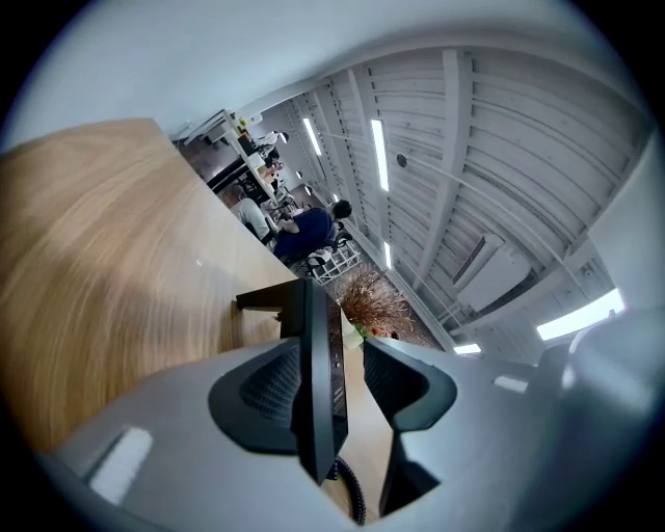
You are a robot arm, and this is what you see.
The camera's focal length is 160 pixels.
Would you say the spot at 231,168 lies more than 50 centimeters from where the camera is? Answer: yes
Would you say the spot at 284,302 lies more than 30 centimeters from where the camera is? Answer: no
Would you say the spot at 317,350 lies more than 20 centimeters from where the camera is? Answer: no
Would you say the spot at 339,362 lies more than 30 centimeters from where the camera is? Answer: no
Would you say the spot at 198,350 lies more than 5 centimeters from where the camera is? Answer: yes
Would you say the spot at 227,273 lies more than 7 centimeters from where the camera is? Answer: yes
